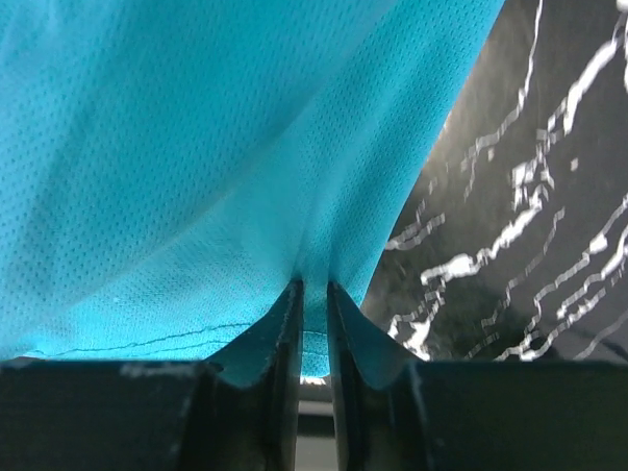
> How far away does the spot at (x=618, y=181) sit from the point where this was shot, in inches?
5.6
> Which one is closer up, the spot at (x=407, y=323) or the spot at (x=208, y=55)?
spot at (x=208, y=55)
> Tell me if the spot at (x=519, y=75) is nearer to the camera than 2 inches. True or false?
false
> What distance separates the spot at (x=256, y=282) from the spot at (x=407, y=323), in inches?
2.7
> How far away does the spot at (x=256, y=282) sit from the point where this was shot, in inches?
5.7
